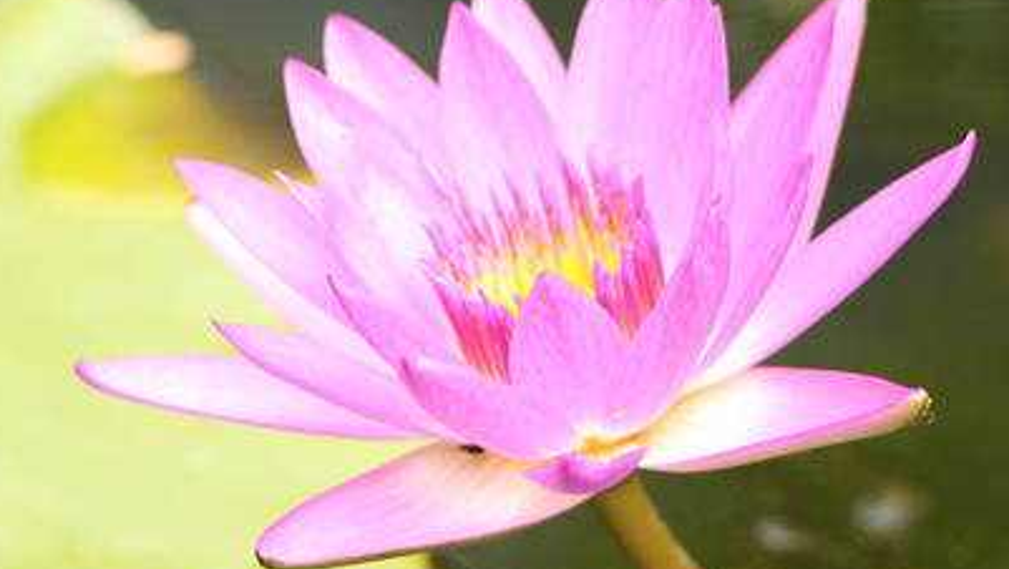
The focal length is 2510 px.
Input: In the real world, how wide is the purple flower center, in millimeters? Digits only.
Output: 28
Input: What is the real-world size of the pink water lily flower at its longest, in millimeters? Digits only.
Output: 109
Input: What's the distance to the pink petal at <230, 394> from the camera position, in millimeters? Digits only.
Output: 302
